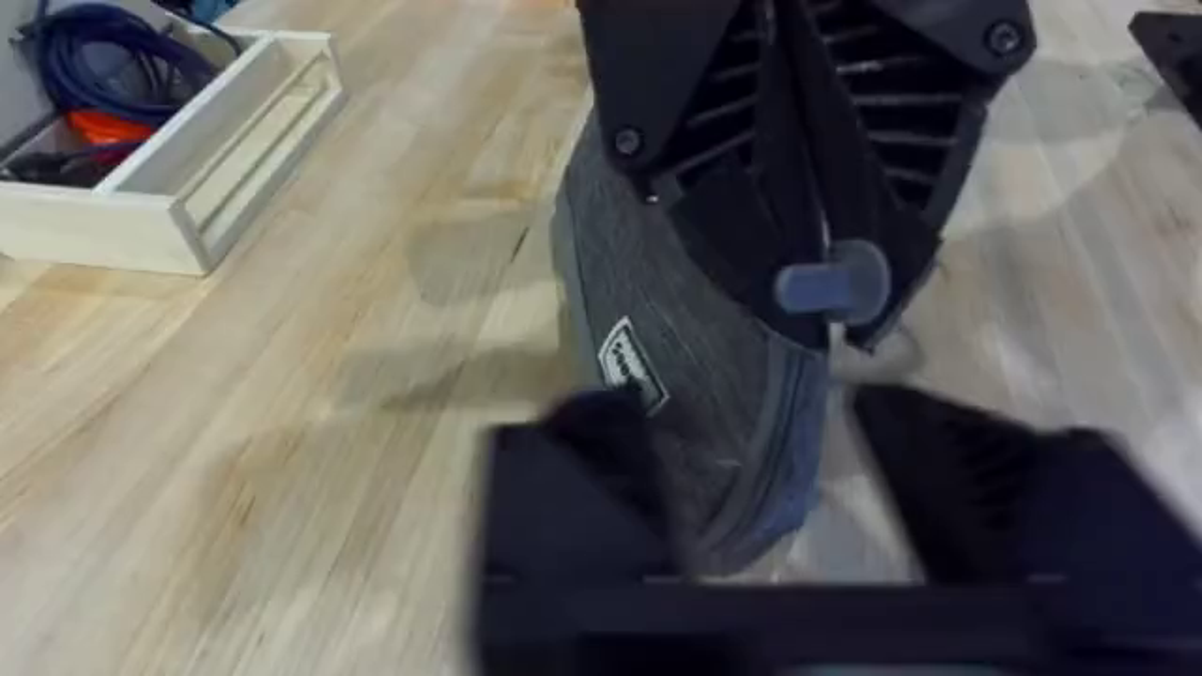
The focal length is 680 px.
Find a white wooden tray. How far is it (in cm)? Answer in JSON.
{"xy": [190, 158], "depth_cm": 35.8}
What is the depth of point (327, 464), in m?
0.263
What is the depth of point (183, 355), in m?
0.301
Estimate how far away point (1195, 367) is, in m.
0.290
